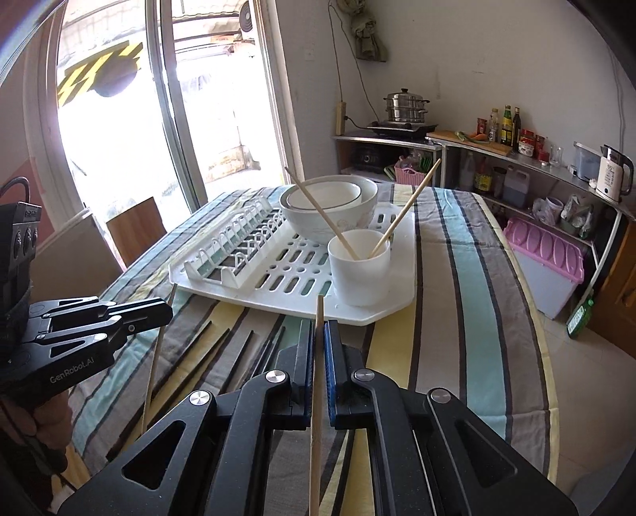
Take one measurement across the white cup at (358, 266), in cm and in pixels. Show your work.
Physical span ≈ 9.0 cm
Endpoints: (358, 229), (358, 306)
Span in the image = 306 - 229 = 77 px
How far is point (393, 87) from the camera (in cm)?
133.9
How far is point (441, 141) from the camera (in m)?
0.98
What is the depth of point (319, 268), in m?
0.34
